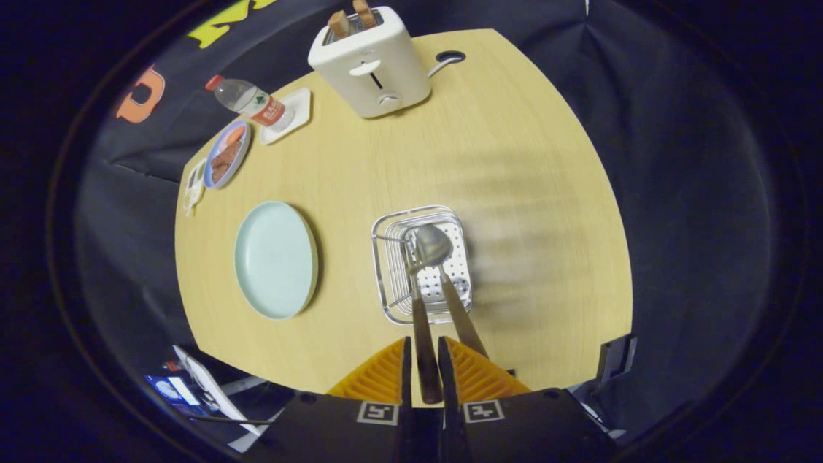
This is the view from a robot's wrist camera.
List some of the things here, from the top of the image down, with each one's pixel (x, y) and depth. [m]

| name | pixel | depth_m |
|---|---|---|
| white square tray | [299, 101] | 0.362 |
| metal wire basket | [392, 236] | 0.293 |
| light green plate | [276, 261] | 0.327 |

